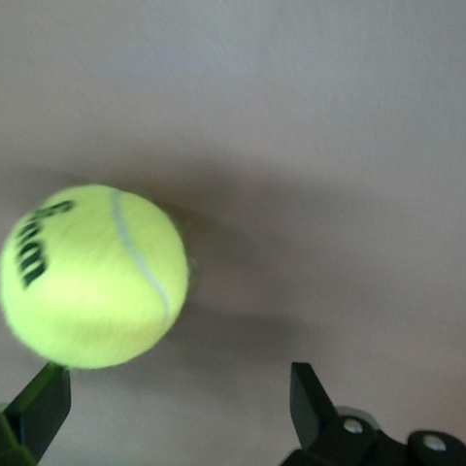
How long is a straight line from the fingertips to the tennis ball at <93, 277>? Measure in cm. About 7.4 centimetres straight-line.
